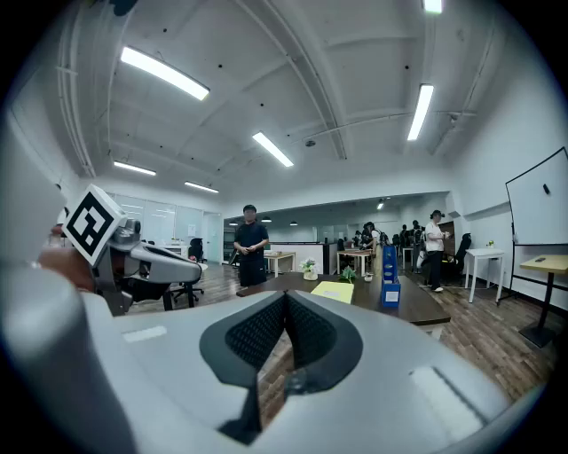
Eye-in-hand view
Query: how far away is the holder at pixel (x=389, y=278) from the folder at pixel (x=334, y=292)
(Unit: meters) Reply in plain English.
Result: The segment joining the folder at pixel (x=334, y=292) and the holder at pixel (x=389, y=278) has a length of 0.40 metres.
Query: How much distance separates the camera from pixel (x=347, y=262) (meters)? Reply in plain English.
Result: The z-distance from the camera to pixel (x=347, y=262) is 4.48 metres.
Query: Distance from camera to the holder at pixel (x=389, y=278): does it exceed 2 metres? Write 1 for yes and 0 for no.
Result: 0
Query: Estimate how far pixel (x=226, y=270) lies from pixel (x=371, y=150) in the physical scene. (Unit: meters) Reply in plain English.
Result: Taking depth into account, pixel (x=371, y=150) and pixel (x=226, y=270) are 5.99 metres apart.
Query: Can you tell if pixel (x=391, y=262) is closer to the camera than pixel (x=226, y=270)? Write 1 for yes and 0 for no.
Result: 1
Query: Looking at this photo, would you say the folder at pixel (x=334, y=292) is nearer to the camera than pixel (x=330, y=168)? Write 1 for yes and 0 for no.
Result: 1
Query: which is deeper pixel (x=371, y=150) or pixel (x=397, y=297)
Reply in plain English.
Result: Between pixel (x=397, y=297) and pixel (x=371, y=150), the one that lies farther from the camera is pixel (x=371, y=150).
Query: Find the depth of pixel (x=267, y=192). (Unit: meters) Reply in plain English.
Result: From the lens, pixel (x=267, y=192) is about 4.70 metres away.
